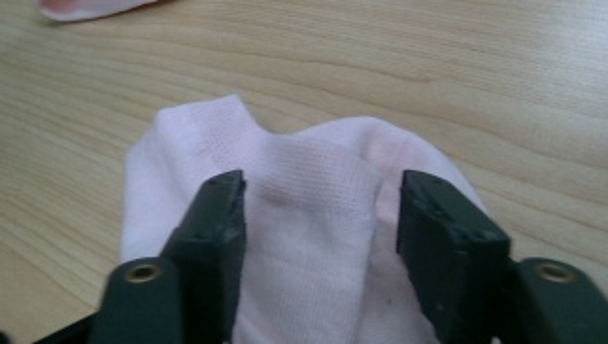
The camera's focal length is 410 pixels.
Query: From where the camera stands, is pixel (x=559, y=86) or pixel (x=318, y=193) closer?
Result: pixel (x=318, y=193)
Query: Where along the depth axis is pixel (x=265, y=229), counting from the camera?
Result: 9.4cm
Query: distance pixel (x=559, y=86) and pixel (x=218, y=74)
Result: 12.4cm
